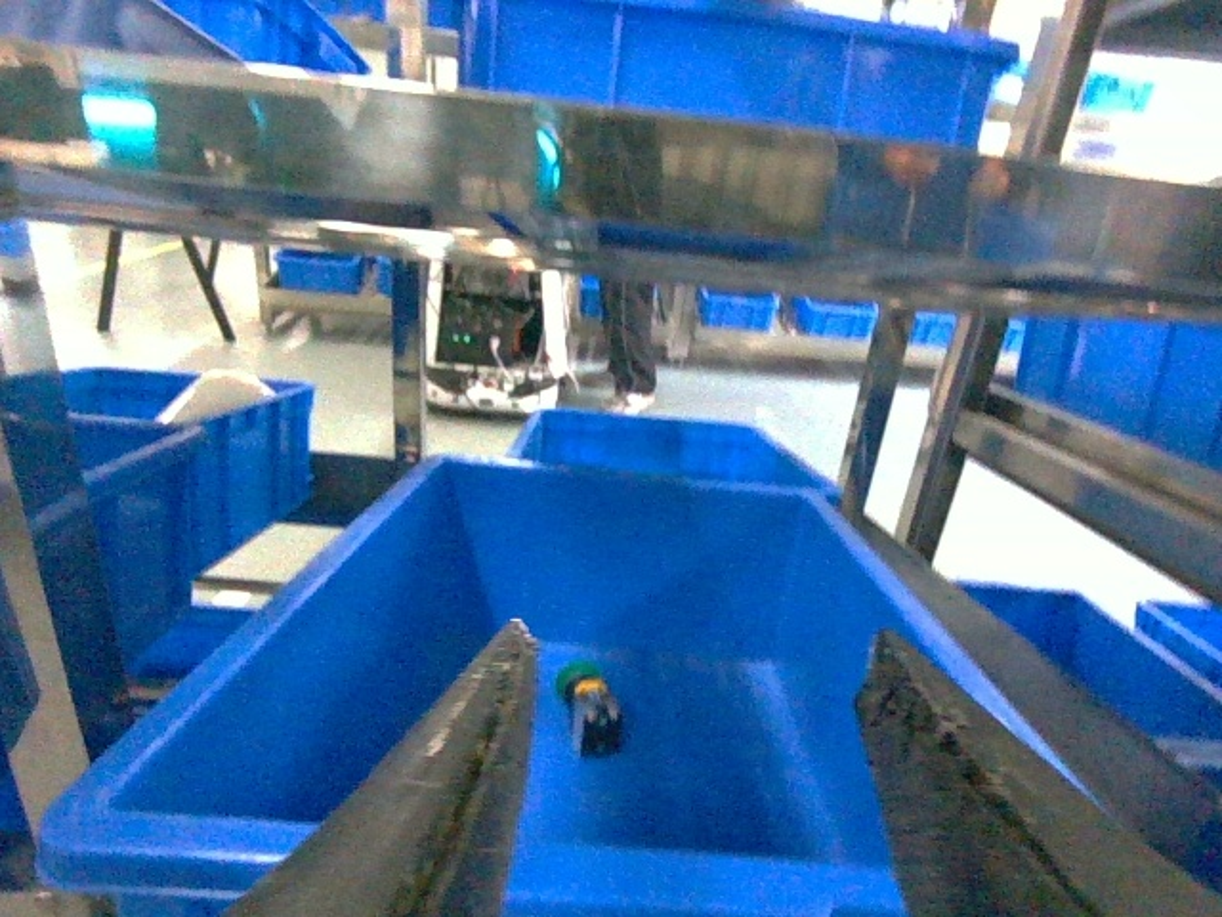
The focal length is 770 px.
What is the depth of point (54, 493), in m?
0.341
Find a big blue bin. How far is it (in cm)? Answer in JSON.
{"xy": [749, 667], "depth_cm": 70.9}
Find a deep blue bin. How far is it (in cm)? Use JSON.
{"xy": [694, 449], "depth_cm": 114.4}
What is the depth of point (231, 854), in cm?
22.0
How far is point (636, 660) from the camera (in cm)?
70.0
